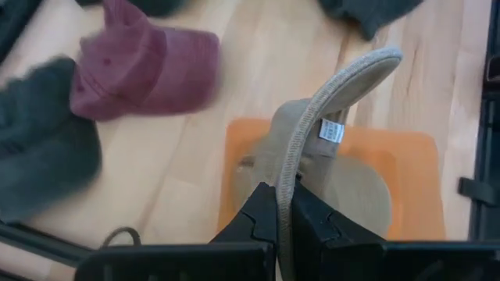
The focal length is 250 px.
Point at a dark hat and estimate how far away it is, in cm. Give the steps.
Pixel: (49, 140)
Endpoints: (50, 62), (50, 204)
Size in pixels = 204 - 62 = 142 px
Real size ≈ 18.4 cm
Distance from the camera = focal length × real size / size in pixels = 250 × 18.4 / 142 = 32.4 cm
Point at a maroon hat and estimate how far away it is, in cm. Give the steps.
Pixel: (146, 71)
Endpoints: (83, 54), (215, 81)
Size in pixels = √((215 - 83)² + (81 - 54)²) = 135 px
Real size ≈ 17.5 cm
Distance from the camera = focal length × real size / size in pixels = 250 × 17.5 / 135 = 32.4 cm
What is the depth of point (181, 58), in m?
0.348
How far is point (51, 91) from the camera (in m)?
0.322
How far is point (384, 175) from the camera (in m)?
0.371
